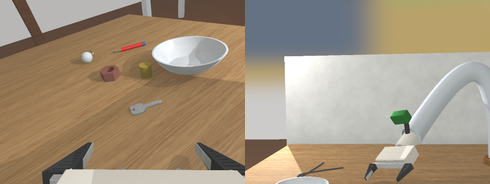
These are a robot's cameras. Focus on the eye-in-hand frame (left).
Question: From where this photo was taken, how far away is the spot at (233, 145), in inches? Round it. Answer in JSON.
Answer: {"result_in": 6}

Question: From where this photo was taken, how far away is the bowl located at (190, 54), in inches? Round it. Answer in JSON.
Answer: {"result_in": 12}

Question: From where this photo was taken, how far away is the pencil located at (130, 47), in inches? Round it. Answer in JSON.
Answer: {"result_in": 16}

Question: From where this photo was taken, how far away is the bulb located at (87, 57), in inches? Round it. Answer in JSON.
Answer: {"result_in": 15}

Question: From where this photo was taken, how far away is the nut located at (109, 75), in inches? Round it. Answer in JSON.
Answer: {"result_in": 11}

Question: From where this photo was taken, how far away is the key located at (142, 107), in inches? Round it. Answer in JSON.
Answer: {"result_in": 9}

